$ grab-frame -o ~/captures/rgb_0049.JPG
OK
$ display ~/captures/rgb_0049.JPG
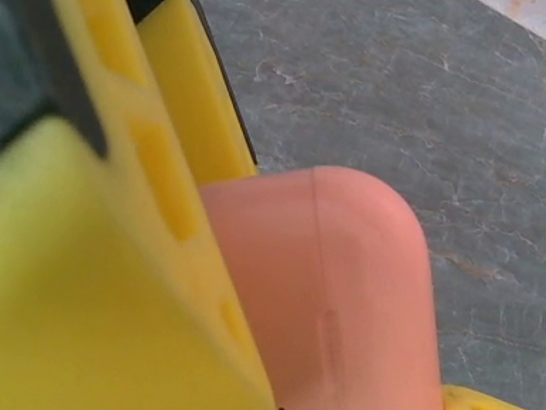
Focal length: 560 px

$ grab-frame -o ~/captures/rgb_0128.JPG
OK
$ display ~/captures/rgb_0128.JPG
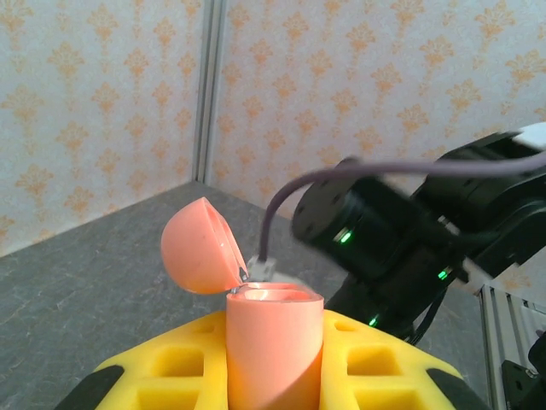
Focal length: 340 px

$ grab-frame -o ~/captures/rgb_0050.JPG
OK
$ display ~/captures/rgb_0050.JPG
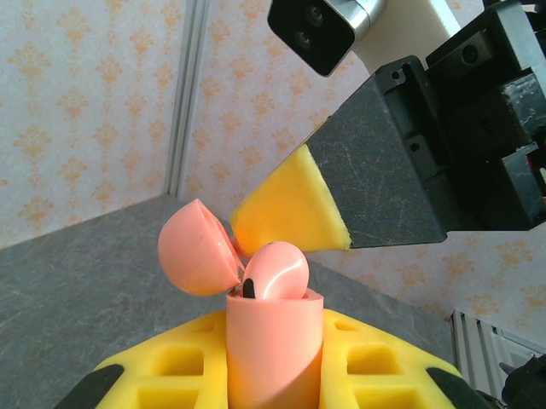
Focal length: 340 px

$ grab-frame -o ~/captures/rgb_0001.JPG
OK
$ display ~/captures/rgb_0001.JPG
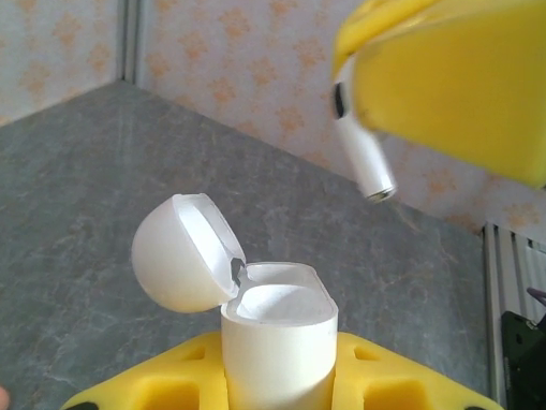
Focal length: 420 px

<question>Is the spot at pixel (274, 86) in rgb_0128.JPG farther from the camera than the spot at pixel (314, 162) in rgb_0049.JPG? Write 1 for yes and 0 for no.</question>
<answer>1</answer>
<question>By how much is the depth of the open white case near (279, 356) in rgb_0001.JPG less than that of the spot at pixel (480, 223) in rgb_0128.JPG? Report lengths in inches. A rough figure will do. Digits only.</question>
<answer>6</answer>
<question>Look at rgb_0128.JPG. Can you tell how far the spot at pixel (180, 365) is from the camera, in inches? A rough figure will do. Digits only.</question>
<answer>3</answer>
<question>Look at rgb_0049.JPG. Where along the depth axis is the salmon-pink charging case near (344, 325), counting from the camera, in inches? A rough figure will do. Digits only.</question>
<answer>3</answer>
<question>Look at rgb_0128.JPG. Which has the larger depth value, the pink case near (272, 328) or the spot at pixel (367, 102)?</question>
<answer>spot at pixel (367, 102)</answer>
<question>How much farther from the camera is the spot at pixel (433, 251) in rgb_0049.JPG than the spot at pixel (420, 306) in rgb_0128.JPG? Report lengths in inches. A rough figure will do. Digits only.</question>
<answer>5</answer>
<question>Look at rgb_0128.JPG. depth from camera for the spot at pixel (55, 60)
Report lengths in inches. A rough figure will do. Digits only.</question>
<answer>20</answer>
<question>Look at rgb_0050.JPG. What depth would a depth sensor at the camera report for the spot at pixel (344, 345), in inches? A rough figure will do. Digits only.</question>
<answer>3</answer>
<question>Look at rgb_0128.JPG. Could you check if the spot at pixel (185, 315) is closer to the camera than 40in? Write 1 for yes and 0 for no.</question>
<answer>1</answer>
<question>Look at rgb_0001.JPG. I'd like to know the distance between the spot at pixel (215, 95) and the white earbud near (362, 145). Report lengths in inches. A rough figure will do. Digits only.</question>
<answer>30</answer>
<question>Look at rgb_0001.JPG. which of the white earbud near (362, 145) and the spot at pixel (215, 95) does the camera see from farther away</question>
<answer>spot at pixel (215, 95)</answer>
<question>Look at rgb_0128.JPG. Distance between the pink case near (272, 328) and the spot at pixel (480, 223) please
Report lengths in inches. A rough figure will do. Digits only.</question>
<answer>8</answer>
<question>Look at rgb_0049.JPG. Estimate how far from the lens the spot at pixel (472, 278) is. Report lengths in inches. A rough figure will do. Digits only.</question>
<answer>14</answer>
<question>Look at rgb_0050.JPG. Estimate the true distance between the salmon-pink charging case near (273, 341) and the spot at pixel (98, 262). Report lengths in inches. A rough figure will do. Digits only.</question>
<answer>23</answer>
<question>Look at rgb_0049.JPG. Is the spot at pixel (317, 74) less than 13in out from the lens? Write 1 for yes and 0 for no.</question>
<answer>0</answer>
